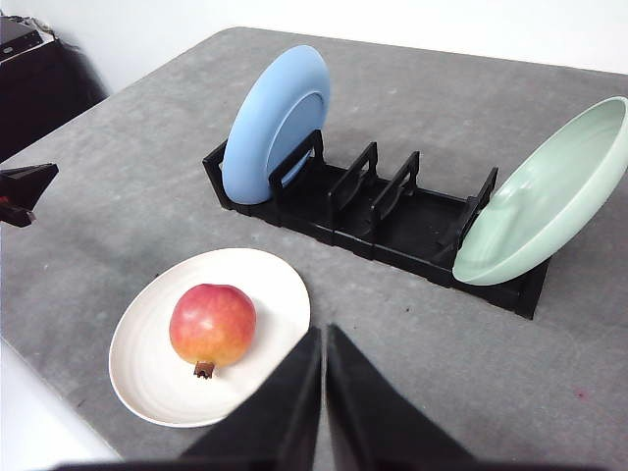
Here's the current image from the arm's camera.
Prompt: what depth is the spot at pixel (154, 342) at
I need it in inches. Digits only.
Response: 18.0

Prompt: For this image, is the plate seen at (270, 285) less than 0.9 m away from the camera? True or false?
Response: True

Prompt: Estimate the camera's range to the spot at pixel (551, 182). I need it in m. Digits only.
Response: 0.430

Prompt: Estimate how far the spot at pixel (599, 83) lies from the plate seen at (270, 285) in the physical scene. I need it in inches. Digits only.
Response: 22.5

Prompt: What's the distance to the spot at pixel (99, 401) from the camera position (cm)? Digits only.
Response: 43.0

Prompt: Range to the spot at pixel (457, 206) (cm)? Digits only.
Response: 52.2

